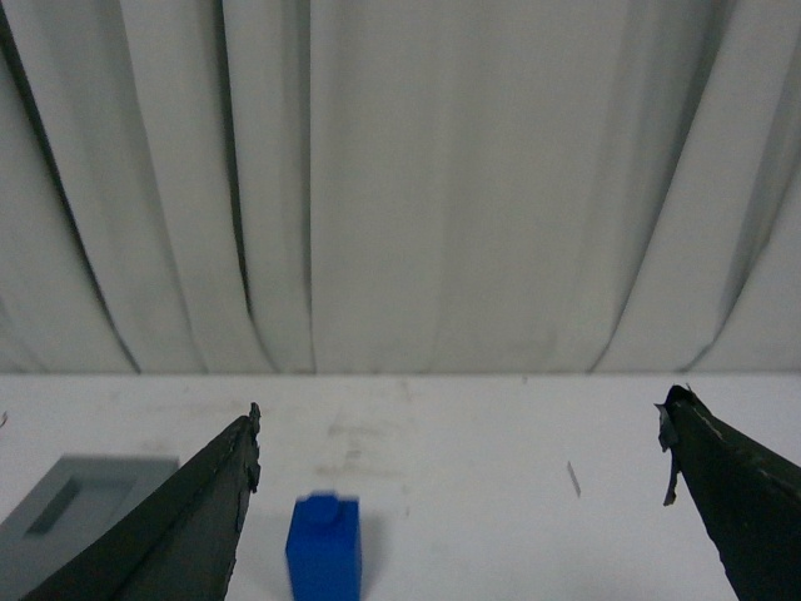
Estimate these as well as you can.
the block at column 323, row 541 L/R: left
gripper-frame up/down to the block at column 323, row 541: down 0.220 m
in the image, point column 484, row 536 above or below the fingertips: below
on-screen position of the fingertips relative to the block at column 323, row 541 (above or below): above
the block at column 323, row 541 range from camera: 0.318 m
